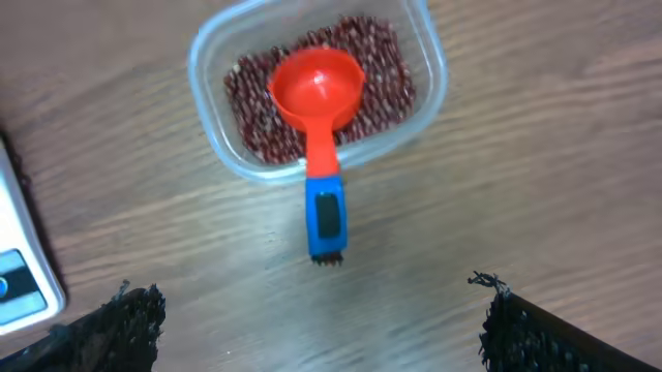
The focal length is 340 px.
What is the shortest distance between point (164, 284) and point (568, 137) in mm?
370

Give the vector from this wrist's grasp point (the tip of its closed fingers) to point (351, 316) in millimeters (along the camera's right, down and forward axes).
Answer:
(20, 79, 193)

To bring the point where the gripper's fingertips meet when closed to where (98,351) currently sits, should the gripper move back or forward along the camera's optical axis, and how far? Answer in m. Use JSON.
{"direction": "back", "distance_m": 0.025}

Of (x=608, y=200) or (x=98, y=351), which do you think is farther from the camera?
(x=608, y=200)

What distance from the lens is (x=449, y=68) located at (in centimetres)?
28.7

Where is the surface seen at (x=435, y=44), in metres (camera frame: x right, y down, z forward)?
(0.068, -0.088, 0.211)

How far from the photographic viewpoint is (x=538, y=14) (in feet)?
0.941

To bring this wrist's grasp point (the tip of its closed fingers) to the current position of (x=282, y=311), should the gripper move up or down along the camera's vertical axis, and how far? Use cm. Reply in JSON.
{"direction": "down", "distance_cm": 7.4}

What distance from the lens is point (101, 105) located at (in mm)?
286

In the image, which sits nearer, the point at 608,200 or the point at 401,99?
the point at 401,99

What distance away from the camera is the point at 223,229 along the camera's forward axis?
28.7cm

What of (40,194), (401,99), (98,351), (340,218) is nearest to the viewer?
(98,351)

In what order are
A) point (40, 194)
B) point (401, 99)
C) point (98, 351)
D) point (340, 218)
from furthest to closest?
point (40, 194), point (401, 99), point (340, 218), point (98, 351)

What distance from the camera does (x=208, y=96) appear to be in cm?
21.6

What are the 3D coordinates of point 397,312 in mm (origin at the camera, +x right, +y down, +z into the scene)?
(60, 110, 288)

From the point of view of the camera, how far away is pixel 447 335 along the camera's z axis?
0.945 ft

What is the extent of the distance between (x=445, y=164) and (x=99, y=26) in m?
0.320

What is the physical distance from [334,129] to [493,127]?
0.151 meters

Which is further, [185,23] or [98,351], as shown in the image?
[185,23]

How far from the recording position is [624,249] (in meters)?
0.288

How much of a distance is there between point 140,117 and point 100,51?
6.7 centimetres

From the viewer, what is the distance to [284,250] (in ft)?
0.941

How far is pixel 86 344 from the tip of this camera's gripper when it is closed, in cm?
5.6

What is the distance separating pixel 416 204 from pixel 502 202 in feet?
0.244

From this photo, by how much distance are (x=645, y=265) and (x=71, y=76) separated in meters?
0.521

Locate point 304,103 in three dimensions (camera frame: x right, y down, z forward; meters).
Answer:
(-0.018, -0.060, 0.249)

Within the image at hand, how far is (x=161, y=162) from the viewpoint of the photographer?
286 mm
